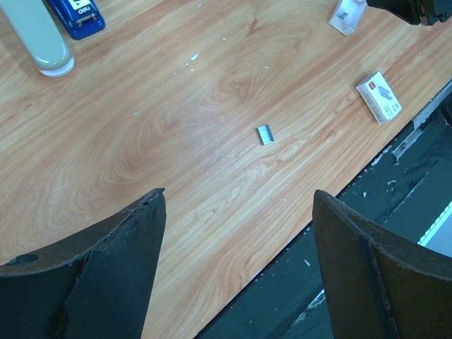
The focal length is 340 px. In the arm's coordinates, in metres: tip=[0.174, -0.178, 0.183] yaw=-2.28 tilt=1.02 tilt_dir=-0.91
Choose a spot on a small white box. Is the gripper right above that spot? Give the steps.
Small white box: pixel (375, 90)
Going straight down, the gripper lands at: (178, 191)
Error right in the image ≈ 0.219 m
Error up in the image ≈ 0.117 m
Image right, in the arm's axes = (cos(yaw), sin(yaw)) = (cos(-2.28), sin(-2.28)) = (-0.651, -0.759)
Image up, in the arm's axes = (-sin(yaw), cos(yaw)) = (0.759, -0.651)
Move = error right × image right + error up × image up = 0.219 × (-0.651, -0.759) + 0.117 × (0.759, -0.651) = (-0.054, -0.242) m
Target = tip + move = (0.174, -0.178) + (-0.054, -0.242) = (0.120, -0.420) m
Length of the move = √((-0.054)² + (-0.242)²) = 0.248 m
Lined up (within 0.02 m)? 0.248 ≥ 0.02, so no
